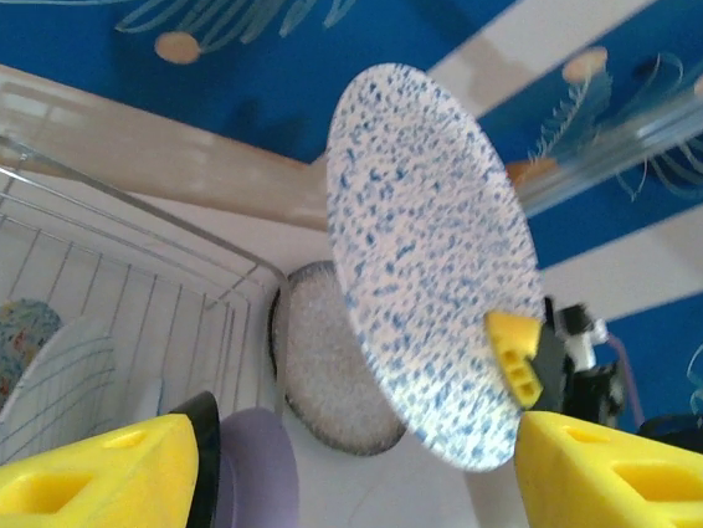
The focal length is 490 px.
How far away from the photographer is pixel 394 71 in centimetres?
30.4

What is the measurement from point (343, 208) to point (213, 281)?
387mm

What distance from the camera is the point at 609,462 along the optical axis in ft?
0.230

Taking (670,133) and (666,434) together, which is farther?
(670,133)

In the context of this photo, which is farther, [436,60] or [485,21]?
[436,60]

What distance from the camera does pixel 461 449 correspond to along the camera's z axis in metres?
0.261

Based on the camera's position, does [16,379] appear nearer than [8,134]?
Yes

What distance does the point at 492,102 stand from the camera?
587 mm

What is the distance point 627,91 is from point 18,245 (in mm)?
720

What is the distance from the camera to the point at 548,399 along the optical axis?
0.312m

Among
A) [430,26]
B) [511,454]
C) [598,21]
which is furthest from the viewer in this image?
[598,21]

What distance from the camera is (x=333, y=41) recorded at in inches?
17.52

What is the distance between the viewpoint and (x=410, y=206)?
0.291 meters

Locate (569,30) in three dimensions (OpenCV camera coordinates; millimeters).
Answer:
(225, -241, 498)

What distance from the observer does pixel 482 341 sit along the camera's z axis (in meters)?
0.320

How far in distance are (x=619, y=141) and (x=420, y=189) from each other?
57.5 cm

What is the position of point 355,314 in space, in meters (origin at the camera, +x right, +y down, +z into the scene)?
(0.002, 0.023, 0.224)

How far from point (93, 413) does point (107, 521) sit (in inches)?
14.59

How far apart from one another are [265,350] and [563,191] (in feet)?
1.796

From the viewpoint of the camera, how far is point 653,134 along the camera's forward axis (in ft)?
2.336

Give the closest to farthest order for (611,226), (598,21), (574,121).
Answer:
(598,21) < (574,121) < (611,226)

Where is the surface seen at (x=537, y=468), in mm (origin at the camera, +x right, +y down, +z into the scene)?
(32, 36, 85)

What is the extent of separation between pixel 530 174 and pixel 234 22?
0.554 meters
